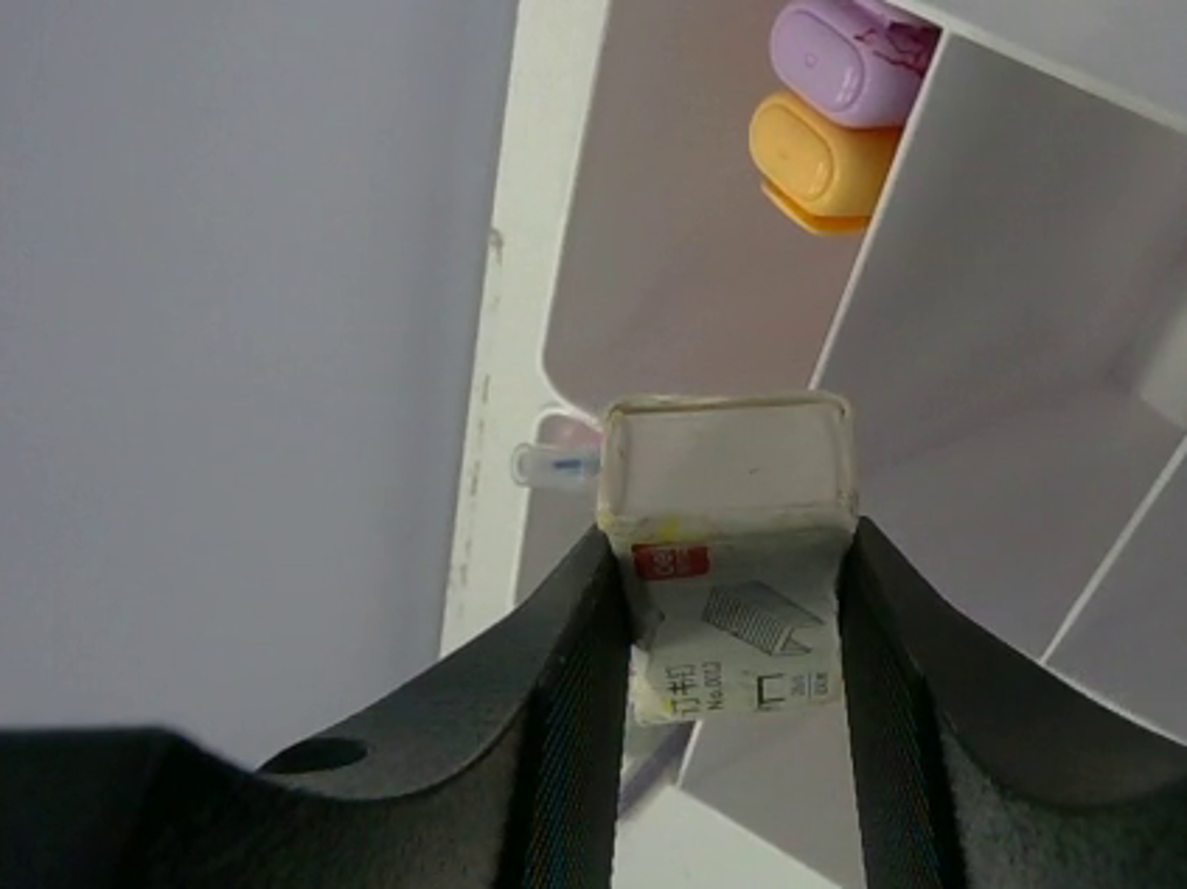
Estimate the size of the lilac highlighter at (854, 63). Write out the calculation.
Actual size ≈ 2.3 cm
Edges: (773, 33), (918, 87)
Apparent size = √((918 - 773)² + (87 - 33)²) = 155 px
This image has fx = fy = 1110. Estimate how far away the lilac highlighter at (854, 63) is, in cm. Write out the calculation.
Distance = focal length · actual size / apparent size = 1110 · 2.3 / 155 = 16.5 cm
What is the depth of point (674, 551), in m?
0.131
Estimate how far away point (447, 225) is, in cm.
54.8
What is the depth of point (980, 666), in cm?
9.4
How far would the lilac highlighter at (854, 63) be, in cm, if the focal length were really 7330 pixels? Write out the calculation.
Distance = focal length · actual size / apparent size = 7330 · 2.3 / 155 = 108.8 cm
